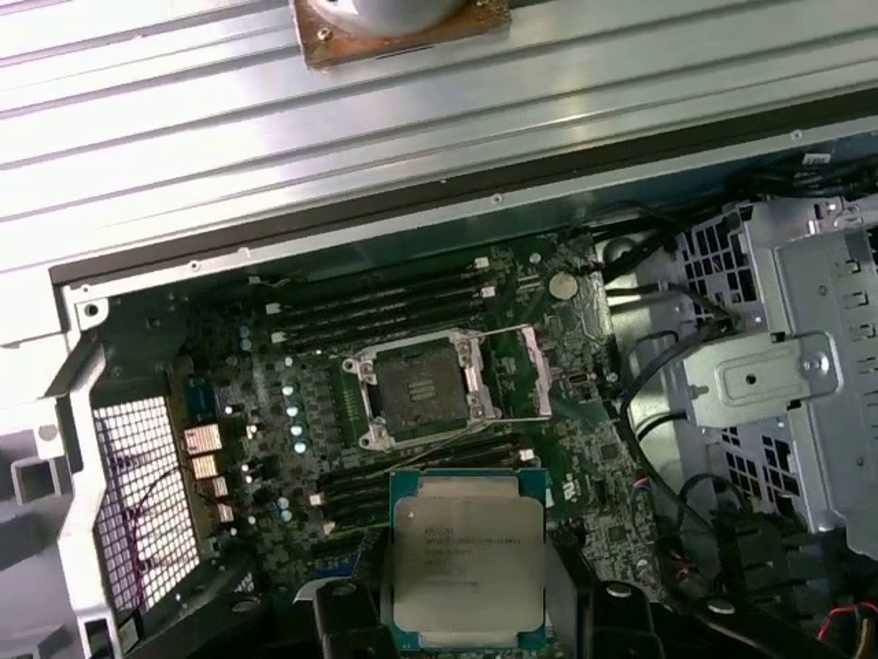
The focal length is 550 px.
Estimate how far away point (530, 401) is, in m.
0.390
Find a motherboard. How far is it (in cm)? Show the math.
Position in the image: (468, 357)
Edges: (198, 473), (608, 414)
Size in the image = √((608 − 198)² + (473 − 414)²) = 414 px
Actual size ≈ 28.6 cm
Distance = focal length × actual size / size in the image = 550 × 28.6 / 414 = 38.0 cm
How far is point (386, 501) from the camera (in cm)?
38.3
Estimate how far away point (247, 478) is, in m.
0.377
